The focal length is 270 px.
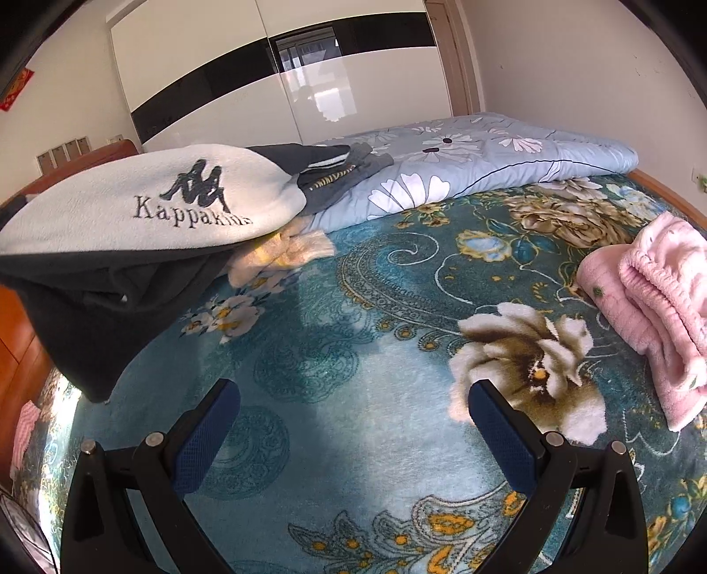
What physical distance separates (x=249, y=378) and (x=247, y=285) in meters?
0.19

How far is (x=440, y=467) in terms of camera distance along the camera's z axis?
157 mm

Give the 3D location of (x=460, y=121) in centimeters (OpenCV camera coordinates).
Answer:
(50.0, -84.8, 97.6)

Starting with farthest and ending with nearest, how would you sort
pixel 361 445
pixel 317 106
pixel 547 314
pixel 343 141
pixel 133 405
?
pixel 317 106 → pixel 343 141 → pixel 133 405 → pixel 547 314 → pixel 361 445

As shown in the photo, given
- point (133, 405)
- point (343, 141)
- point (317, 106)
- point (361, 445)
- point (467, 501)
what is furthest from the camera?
point (317, 106)

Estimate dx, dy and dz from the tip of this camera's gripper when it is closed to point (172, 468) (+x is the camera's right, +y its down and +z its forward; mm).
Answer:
(-52, 10, -76)

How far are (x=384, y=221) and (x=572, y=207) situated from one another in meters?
0.36

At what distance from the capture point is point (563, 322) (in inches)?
8.14

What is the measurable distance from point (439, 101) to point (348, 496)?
2.01m

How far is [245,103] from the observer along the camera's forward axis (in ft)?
4.08

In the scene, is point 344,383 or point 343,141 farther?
point 343,141

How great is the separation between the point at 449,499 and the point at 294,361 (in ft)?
0.65

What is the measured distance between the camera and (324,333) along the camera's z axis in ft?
0.96

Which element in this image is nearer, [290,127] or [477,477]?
[477,477]

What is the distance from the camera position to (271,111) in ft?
4.30

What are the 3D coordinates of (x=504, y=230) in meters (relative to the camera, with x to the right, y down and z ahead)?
(0.223, -0.107, 0.342)

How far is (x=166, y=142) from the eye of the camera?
4.159ft

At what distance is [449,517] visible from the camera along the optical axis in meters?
0.13

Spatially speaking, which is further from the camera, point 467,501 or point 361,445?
point 361,445

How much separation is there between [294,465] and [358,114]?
1811 millimetres

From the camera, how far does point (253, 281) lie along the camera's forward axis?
42.1 cm

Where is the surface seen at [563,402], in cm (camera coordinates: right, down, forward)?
(16.6, 7.9, 15.5)

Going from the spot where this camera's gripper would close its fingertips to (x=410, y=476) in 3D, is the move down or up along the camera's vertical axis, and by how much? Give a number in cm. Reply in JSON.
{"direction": "down", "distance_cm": 8.5}

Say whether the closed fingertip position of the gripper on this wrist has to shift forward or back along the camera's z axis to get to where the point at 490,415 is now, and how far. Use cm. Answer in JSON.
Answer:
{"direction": "back", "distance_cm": 4.5}

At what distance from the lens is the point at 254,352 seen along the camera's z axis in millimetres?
299

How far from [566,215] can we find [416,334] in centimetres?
35.3

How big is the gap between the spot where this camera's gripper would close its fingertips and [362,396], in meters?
0.10
